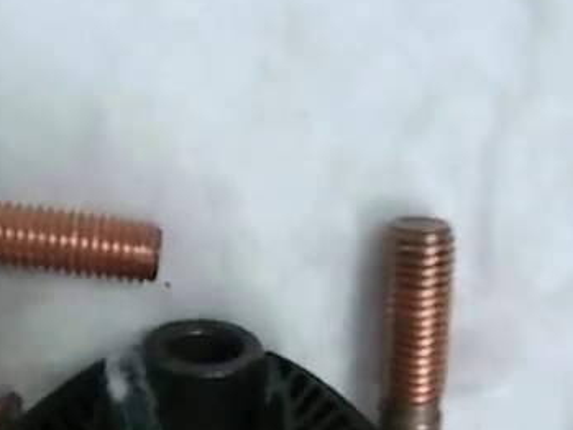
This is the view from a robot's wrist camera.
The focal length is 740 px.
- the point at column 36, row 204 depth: 11.5cm.
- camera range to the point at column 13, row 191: 11.4cm.
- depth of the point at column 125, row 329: 12.4cm.
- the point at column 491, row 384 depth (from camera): 13.2cm.
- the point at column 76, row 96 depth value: 11.1cm.
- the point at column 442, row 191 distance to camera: 12.1cm.
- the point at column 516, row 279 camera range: 12.7cm.
